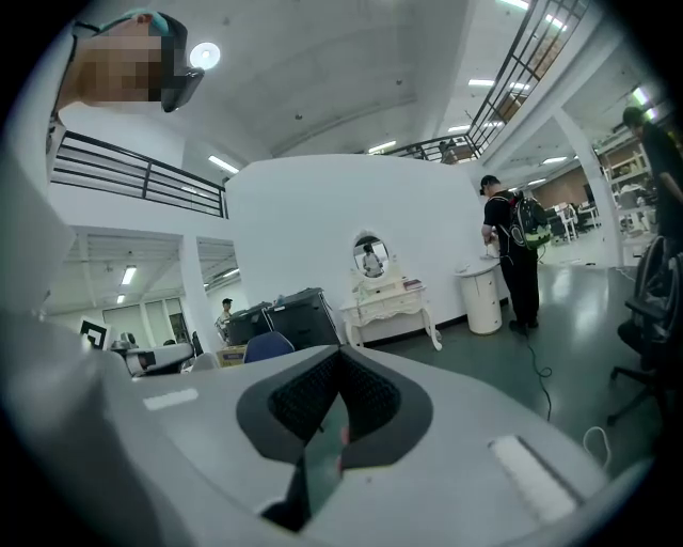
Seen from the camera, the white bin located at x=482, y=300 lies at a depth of 1.38 m.
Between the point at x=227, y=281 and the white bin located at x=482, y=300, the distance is 5.99 m.
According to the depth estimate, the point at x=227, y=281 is 4.48 m from the camera.
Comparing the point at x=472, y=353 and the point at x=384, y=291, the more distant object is the point at x=384, y=291.
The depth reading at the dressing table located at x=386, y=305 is 1.69 m.
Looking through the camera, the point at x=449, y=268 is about 1.88 m away.
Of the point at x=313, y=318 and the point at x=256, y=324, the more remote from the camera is the point at x=256, y=324.
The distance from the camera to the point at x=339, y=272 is 2.17 m.
